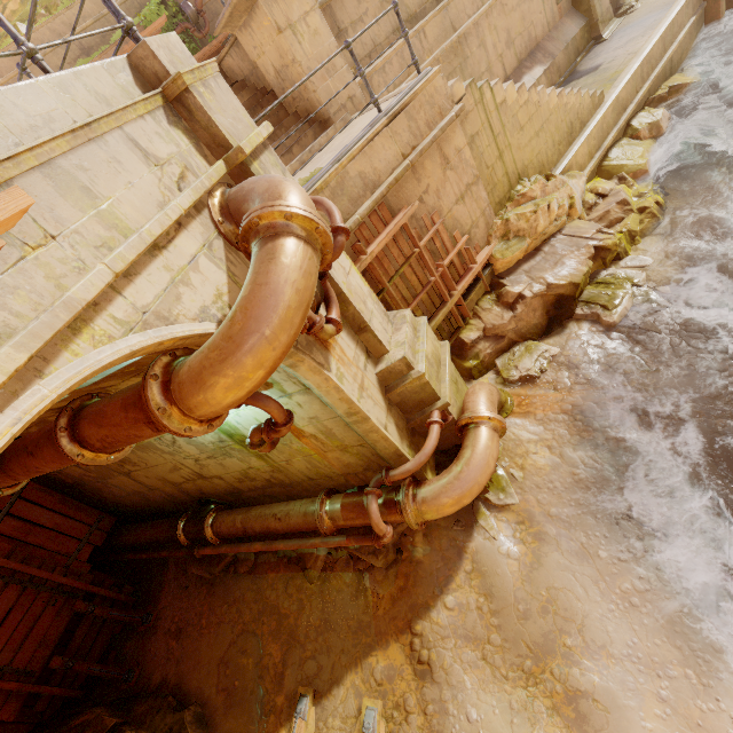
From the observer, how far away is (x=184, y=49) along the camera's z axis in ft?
11.3

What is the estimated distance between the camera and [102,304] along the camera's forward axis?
7.45 feet

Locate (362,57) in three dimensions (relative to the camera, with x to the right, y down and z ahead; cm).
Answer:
(-9, -690, 819)

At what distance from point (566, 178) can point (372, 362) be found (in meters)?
6.98

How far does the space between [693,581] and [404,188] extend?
21.3 ft

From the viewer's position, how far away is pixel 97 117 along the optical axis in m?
2.56

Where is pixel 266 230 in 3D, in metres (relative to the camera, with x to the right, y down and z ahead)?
(-0.74, -1.01, 2.71)

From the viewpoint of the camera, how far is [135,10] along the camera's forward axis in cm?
1272

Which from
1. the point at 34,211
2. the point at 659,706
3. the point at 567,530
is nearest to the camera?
the point at 34,211

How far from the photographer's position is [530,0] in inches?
428

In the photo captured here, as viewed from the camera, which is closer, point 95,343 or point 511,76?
point 95,343

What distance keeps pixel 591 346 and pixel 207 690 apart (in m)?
8.98

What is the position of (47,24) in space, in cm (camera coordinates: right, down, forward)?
(-1016, -1089, 1168)

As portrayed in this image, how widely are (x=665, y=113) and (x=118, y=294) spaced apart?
13.9 meters

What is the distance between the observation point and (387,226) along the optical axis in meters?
5.82

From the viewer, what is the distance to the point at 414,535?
566 centimetres

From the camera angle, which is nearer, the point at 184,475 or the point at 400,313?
the point at 400,313

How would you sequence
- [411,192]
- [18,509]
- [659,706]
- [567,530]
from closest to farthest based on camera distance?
[659,706] < [567,530] < [411,192] < [18,509]

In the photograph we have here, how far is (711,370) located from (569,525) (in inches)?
134

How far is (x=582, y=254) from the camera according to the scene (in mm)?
7312

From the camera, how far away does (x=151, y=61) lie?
3137 mm

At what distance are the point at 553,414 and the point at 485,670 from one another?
12.3ft

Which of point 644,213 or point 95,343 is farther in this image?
point 644,213
